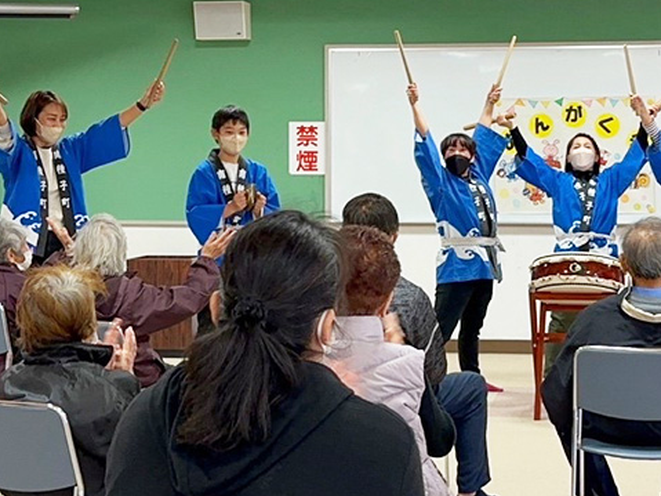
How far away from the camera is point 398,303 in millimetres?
3080

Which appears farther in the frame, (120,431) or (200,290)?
(200,290)

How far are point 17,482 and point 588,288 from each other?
321cm

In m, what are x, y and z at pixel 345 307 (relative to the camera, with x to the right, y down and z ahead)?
(0.03, 0.13, 2.42)

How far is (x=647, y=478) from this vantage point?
452 centimetres

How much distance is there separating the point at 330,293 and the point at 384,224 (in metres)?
2.01

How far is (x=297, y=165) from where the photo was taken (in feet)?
25.2

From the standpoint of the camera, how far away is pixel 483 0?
7334mm

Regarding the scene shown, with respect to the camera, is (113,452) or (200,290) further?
(200,290)

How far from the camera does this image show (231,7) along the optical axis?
755 centimetres

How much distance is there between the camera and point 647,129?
19.7 feet

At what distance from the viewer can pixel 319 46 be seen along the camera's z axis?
7569 millimetres

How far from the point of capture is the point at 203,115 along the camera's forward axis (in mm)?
7749

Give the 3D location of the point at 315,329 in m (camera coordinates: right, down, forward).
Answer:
(-0.02, 0.12, 1.66)

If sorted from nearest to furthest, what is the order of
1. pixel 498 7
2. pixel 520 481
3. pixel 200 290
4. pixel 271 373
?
pixel 271 373 → pixel 200 290 → pixel 520 481 → pixel 498 7

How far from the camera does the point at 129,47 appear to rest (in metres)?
7.80

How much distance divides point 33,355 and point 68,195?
263cm

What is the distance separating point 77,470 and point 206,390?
1.29m

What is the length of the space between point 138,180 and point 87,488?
5254 millimetres

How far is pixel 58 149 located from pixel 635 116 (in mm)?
3641

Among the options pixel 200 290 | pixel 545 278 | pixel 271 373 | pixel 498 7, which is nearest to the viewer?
pixel 271 373

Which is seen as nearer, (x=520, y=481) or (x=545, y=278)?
(x=520, y=481)

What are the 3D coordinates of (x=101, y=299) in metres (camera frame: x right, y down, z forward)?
(-0.75, 0.17, 3.81)
